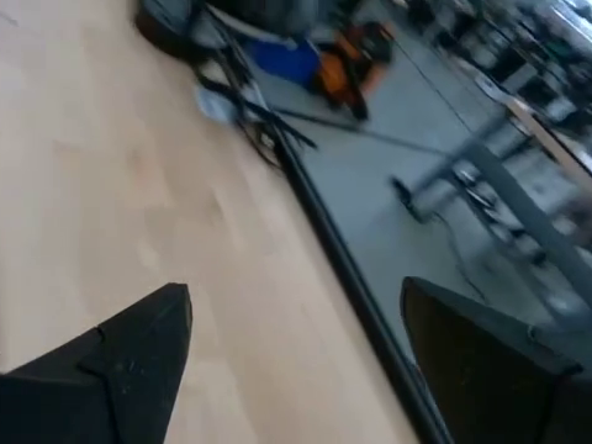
### Tell me the distance between the camera and the surface at (59, 243). (in millimeters) Just the number.
273

### Tell me the distance between the camera and the surface at (73, 86). (in millimeters) Just the number.
370

### Tell me the distance between the camera and the surface at (429, 424). (in millimeters) Just the number.
372

